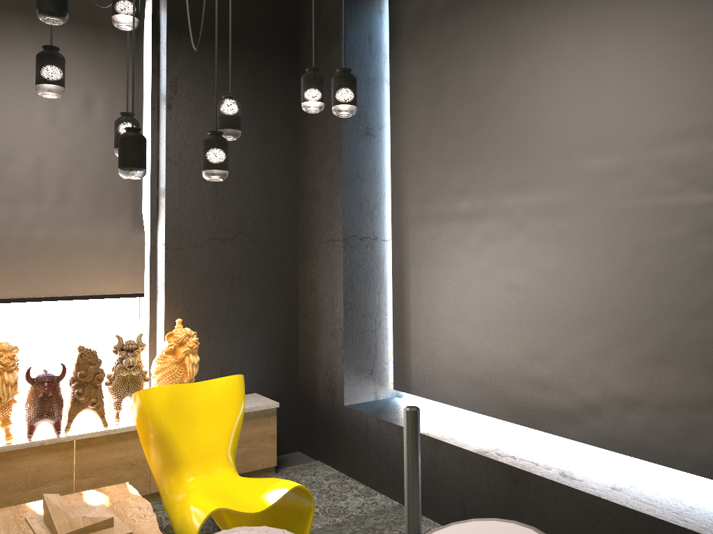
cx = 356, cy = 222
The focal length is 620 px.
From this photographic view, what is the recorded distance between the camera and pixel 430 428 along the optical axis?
3.88 m

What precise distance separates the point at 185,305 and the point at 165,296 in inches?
6.6

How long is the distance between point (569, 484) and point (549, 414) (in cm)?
62

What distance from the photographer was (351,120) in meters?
4.66

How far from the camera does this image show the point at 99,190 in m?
4.48

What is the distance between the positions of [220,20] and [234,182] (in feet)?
4.20

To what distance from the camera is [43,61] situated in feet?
9.17

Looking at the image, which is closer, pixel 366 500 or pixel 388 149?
pixel 366 500

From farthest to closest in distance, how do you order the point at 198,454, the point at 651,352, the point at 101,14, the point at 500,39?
the point at 101,14 → the point at 500,39 → the point at 198,454 → the point at 651,352

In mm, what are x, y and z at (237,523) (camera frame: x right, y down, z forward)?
(-673, 1701, 3469)

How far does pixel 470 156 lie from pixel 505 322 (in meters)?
1.11

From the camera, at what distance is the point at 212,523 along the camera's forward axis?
144 inches

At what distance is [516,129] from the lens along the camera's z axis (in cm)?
376

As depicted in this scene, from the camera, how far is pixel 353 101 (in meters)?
2.98

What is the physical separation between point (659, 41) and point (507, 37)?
1.02 metres

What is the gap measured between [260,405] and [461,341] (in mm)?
1516

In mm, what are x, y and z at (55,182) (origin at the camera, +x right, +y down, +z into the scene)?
(-2110, -280, 4316)

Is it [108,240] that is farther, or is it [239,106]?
[108,240]

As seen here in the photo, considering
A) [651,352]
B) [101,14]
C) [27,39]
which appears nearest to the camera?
[651,352]

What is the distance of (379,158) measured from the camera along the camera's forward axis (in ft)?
15.7

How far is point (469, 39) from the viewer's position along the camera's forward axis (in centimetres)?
412

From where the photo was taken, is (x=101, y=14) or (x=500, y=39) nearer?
(x=500, y=39)

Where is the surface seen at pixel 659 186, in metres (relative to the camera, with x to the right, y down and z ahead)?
(1.48, -0.17, 3.01)
